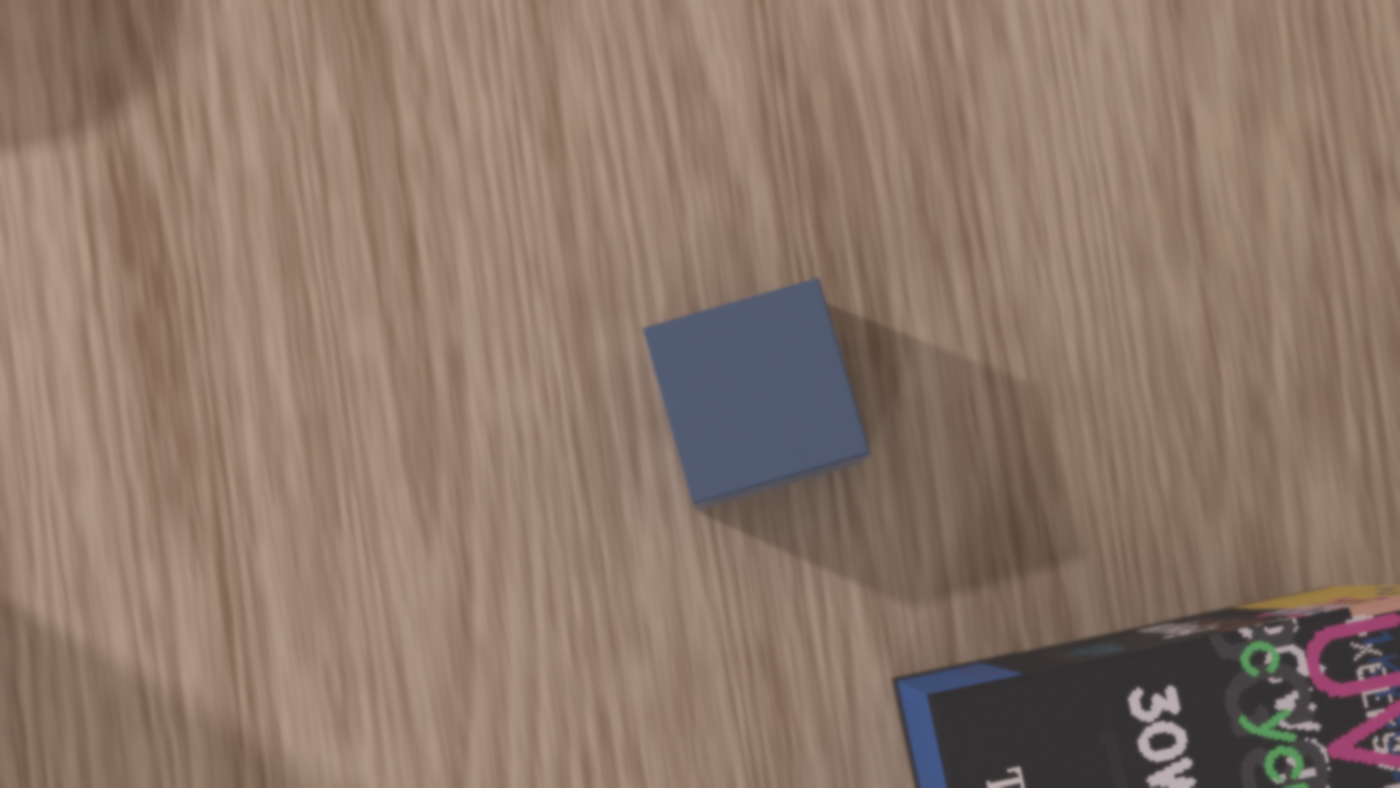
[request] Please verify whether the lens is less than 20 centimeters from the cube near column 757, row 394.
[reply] No
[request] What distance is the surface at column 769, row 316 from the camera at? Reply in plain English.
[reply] Looks like 37.6 centimeters.
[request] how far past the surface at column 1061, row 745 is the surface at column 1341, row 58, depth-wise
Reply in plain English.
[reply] 8.2 centimeters more distance.
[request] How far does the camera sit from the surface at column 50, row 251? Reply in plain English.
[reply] I'd say 40.5 centimeters.
